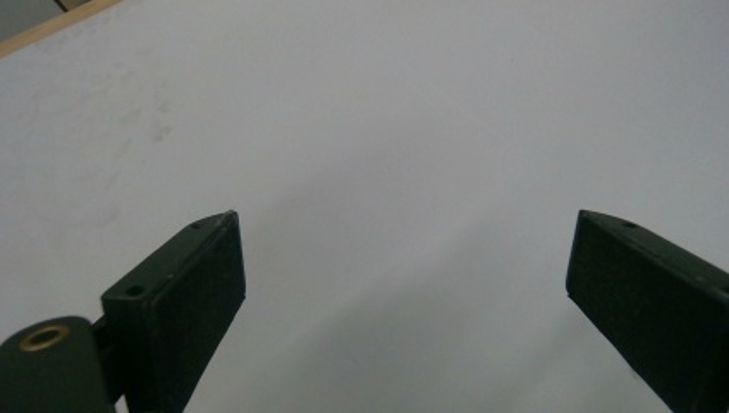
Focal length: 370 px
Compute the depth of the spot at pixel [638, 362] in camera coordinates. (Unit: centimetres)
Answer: It's roughly 7.4 centimetres from the lens.
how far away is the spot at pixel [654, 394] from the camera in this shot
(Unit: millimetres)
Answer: About 109 millimetres from the camera.
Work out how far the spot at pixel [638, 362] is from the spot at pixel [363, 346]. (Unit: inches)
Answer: It comes to 3.2 inches.
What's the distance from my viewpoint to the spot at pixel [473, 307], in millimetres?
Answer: The depth is 131 millimetres.
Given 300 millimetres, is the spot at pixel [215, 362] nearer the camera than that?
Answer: Yes
